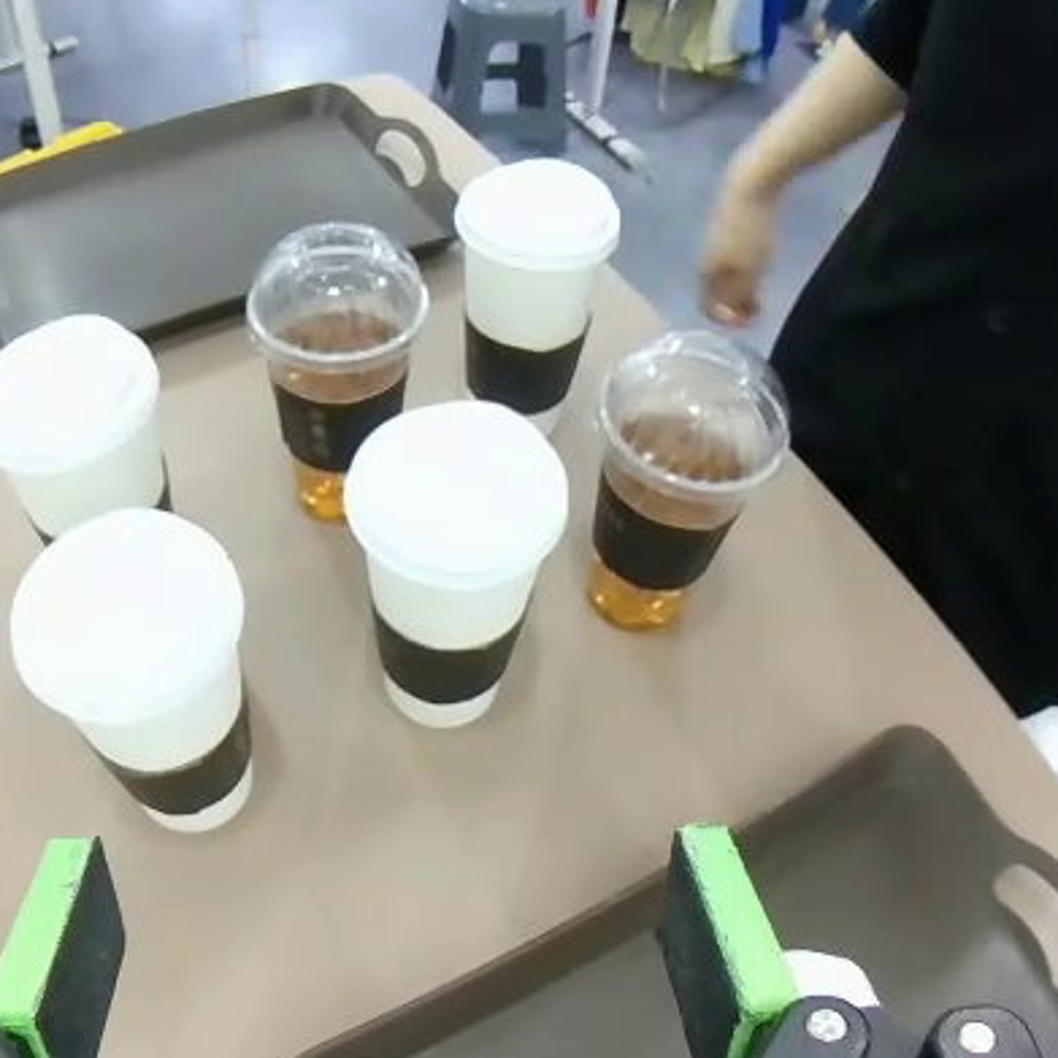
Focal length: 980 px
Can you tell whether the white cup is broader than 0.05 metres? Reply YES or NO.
YES
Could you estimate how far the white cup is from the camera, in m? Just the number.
0.368
